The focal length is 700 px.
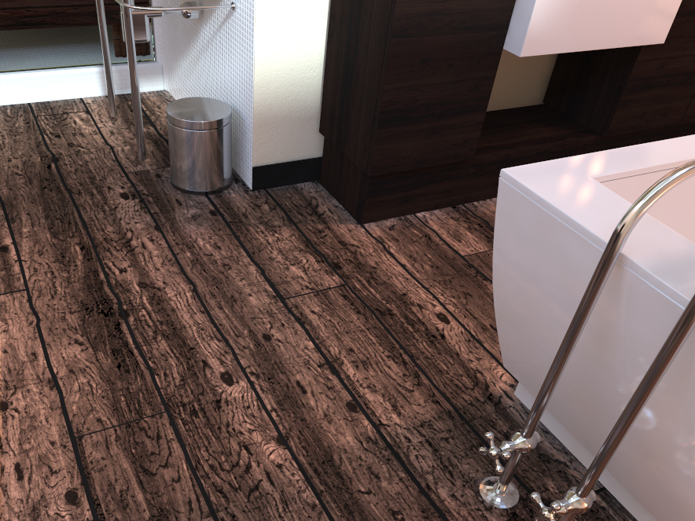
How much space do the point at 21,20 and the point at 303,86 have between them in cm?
128

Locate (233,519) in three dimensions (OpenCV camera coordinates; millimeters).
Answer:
(-234, 530, 1407)

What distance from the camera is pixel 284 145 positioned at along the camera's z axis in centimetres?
245

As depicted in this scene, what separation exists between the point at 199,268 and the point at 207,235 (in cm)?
18

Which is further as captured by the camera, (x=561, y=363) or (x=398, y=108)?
(x=398, y=108)

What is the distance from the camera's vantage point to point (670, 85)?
8.72 feet

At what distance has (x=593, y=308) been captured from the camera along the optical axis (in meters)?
1.20

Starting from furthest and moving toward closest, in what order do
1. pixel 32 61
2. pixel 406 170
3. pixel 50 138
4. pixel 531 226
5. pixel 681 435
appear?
pixel 32 61, pixel 50 138, pixel 406 170, pixel 531 226, pixel 681 435

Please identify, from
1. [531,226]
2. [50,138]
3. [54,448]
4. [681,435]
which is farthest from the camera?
[50,138]

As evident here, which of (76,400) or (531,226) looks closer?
(531,226)

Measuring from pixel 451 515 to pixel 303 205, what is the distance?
4.19 feet

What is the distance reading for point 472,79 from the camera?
218 cm

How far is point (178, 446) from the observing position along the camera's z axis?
1.54 metres

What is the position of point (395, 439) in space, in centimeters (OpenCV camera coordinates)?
(11, 42, 162)

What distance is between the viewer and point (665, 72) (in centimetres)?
260

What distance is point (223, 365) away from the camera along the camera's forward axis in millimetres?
1753

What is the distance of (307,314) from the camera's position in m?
1.95

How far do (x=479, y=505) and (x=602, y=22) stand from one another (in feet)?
5.00

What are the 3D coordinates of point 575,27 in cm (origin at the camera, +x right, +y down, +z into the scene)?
(69, -70, 214)

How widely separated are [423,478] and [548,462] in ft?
1.00

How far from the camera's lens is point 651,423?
1204 millimetres

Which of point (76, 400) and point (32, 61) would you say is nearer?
point (76, 400)

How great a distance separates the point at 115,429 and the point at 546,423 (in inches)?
39.5
